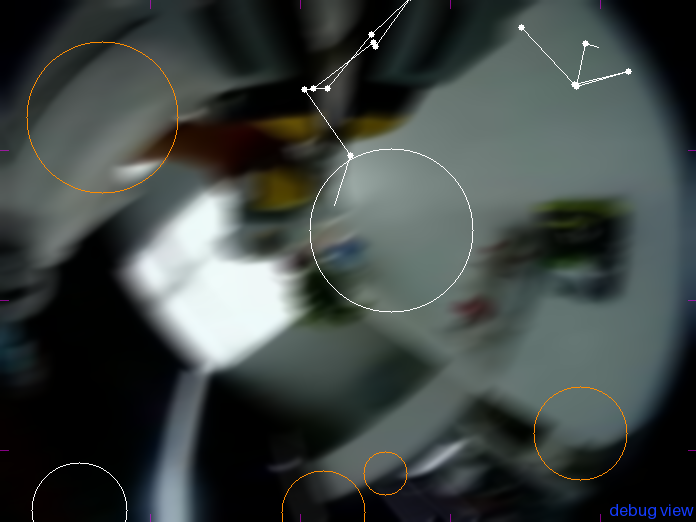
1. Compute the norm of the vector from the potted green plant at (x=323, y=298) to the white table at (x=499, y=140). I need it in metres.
0.93 m.
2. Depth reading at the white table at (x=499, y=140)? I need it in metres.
0.20 m.
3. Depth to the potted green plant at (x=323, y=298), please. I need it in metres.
1.02 m.
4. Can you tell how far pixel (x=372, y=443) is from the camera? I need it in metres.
1.88 m.
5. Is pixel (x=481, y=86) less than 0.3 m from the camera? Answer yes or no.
Yes.
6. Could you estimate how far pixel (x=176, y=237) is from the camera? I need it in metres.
2.01 m.
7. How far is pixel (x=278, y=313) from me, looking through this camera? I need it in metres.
2.38 m.
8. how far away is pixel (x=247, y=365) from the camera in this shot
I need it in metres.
2.30 m.
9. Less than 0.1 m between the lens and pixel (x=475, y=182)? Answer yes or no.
No.
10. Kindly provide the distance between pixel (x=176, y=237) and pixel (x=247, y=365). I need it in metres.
1.66 m.
